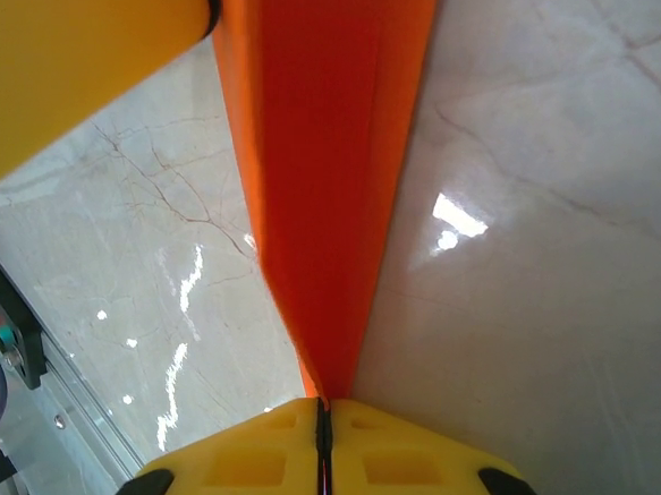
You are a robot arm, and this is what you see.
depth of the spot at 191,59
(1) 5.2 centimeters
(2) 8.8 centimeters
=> (2) 8.8 centimeters
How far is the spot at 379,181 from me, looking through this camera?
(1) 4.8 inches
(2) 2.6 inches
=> (2) 2.6 inches
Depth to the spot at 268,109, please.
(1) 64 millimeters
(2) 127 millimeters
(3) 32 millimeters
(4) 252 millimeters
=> (1) 64 millimeters
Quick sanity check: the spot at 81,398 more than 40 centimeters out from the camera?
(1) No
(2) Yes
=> (1) No
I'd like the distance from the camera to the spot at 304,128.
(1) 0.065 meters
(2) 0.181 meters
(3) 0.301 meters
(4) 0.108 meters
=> (1) 0.065 meters
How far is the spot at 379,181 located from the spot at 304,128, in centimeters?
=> 1.4 centimeters
